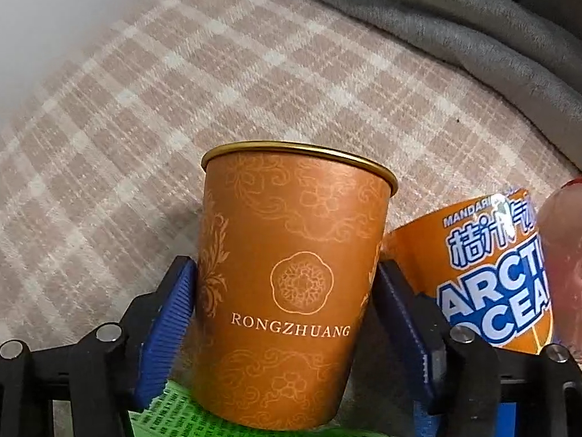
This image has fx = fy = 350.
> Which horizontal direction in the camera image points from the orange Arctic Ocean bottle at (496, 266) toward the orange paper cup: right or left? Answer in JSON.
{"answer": "left"}
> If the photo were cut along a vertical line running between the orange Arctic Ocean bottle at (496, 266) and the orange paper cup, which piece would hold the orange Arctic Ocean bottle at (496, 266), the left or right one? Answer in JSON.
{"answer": "right"}
